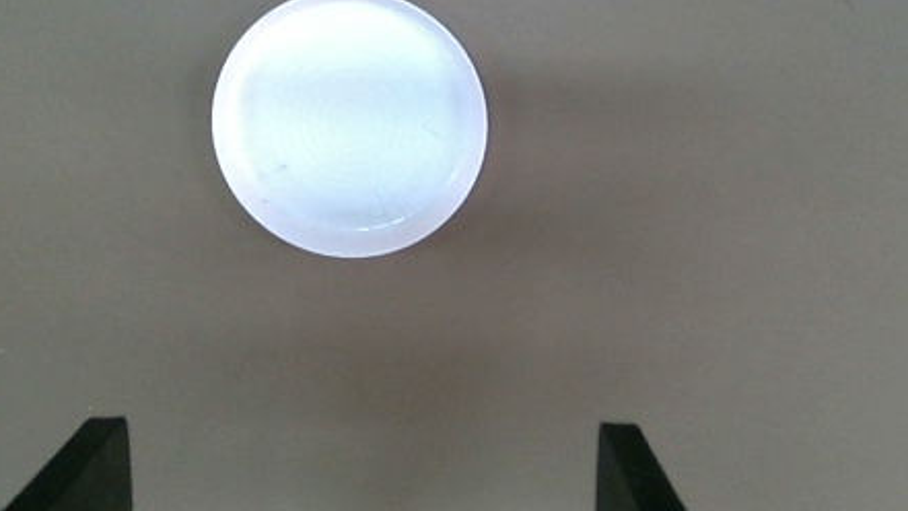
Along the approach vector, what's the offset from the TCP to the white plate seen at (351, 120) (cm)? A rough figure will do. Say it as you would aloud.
thirty-nine centimetres
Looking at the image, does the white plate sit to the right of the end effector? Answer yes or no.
no
